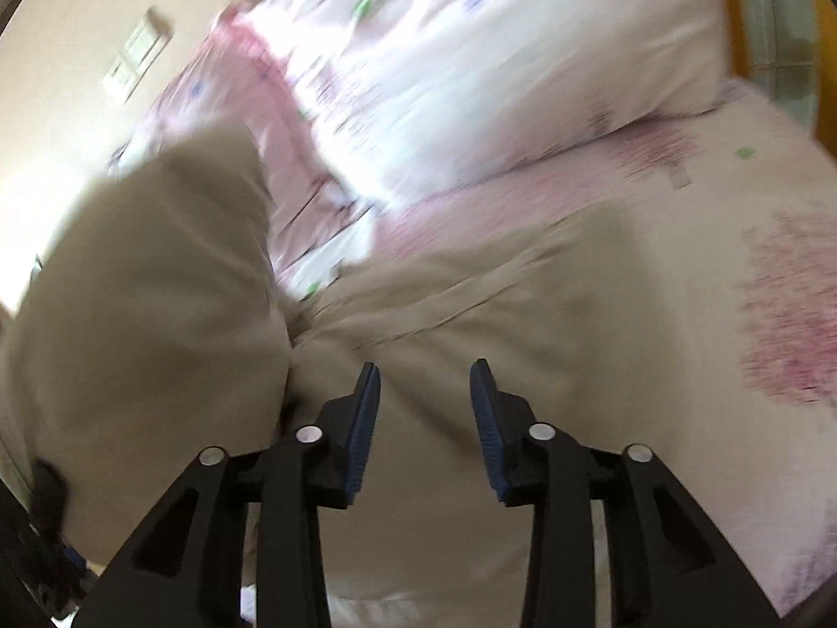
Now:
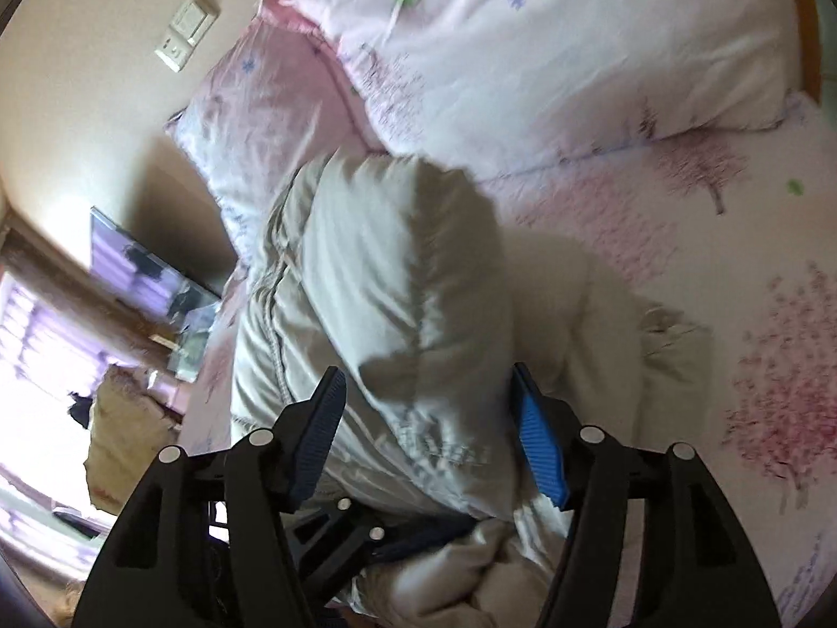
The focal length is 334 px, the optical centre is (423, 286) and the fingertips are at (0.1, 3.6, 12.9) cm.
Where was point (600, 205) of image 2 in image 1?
[565, 197]
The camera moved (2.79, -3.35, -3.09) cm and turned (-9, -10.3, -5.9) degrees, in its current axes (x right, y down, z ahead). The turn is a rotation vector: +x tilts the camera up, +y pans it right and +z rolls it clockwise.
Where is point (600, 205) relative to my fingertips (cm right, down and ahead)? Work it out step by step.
Same point in image 1: (565, 197)
Lens distortion: too large to triangulate
Depth by eye ≈ 27.9 cm
Right of the camera ≈ 16.9 cm
Down from the camera ≈ -7.7 cm
Offset = (right, down, depth) - fingertips = (16.9, -7.7, 27.9) - (0.1, 3.6, 12.9) = (16.8, -11.3, 15.0) cm
Would closing now pinch that exact spot? no
